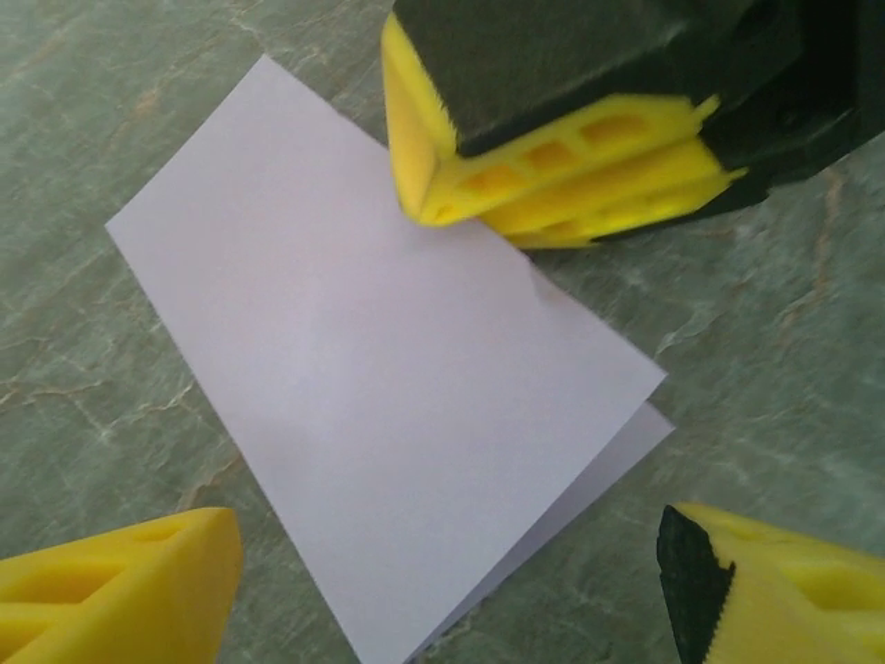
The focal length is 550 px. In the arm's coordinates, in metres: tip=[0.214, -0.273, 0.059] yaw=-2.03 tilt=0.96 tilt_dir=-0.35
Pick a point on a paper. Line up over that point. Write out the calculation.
Paper: at (412, 393)
Going straight down, the gripper lands at: (468, 558)
Offset right in the image ≈ -0.013 m
Offset up in the image ≈ 0.040 m
Image right, in the arm's axes = (cos(yaw), sin(yaw)) = (cos(-2.03), sin(-2.03)) = (-0.443, -0.896)
Image up, in the arm's axes = (-sin(yaw), cos(yaw)) = (0.896, -0.443)
Move = offset right × image right + offset up × image up = -0.013 × (-0.443, -0.896) + 0.040 × (0.896, -0.443) = (0.042, -0.006) m
Target = tip + move = (0.214, -0.273) + (0.042, -0.006) = (0.256, -0.279) m
Distance to move = √(0.042² + (-0.006)²) = 0.042 m
Lined up to begin with (within 0.02 m)? 0.042 ≥ 0.02, so no
